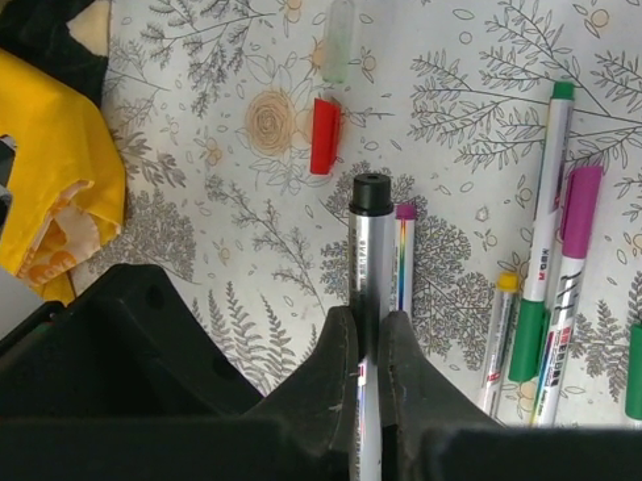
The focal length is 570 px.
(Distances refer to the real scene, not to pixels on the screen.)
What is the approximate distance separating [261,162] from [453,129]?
0.13 m

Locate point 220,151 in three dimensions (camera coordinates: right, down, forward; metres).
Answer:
(-0.064, -0.057, 0.378)

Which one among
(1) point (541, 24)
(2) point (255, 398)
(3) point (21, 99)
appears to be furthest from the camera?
(3) point (21, 99)

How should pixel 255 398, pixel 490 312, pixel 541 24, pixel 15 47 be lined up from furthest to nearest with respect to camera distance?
pixel 15 47 > pixel 490 312 > pixel 541 24 > pixel 255 398

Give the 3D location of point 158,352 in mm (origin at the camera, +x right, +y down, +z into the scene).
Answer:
(-49, 34, 178)

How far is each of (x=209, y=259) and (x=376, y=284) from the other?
0.28 m

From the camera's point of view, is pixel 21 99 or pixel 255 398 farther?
pixel 21 99

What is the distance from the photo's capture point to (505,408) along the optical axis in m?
0.28

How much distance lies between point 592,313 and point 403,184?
4.53 inches

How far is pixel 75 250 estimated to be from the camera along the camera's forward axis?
0.45 metres

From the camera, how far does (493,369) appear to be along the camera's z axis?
27.4 cm

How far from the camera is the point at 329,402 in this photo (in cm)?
8.4

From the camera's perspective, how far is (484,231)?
10.96 inches

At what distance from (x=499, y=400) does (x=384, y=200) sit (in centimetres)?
19.5

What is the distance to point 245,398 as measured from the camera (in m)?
0.19

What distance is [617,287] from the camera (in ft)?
0.80

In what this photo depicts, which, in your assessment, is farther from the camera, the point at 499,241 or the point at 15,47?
the point at 15,47

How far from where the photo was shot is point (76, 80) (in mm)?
437

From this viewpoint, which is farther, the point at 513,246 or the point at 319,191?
the point at 319,191

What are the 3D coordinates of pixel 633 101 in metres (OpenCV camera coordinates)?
(0.134, -0.060, 0.232)

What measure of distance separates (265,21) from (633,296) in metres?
0.25

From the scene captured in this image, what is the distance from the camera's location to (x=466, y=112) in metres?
0.28

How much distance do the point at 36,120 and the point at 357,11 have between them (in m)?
0.24
